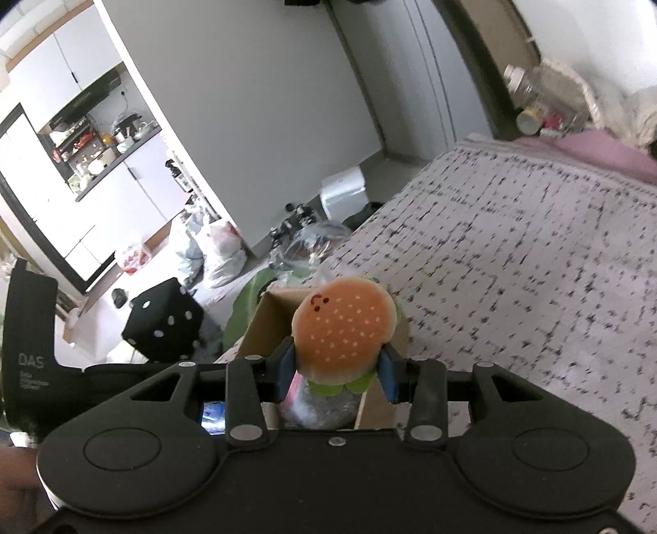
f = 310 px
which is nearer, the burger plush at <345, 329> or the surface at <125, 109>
The burger plush at <345, 329>.
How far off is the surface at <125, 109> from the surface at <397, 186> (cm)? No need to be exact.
236 cm.
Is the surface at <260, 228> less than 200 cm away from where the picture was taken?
Yes.
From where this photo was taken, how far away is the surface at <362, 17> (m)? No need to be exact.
1.01 m.
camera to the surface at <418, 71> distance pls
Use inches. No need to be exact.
42 in.
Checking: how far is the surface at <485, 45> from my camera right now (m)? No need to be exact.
0.50 m.
